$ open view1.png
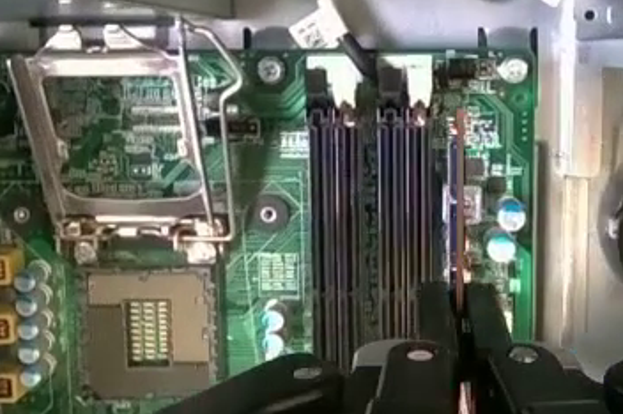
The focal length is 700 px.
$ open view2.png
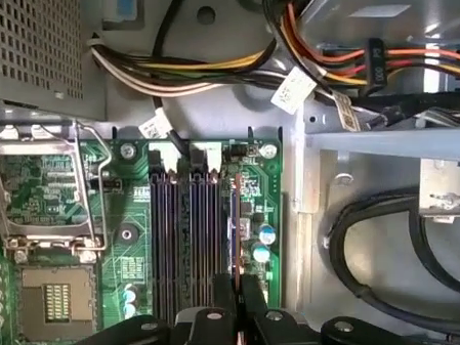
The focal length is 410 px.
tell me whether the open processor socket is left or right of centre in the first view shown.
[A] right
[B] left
[B]
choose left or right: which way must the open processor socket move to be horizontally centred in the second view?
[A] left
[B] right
[B]
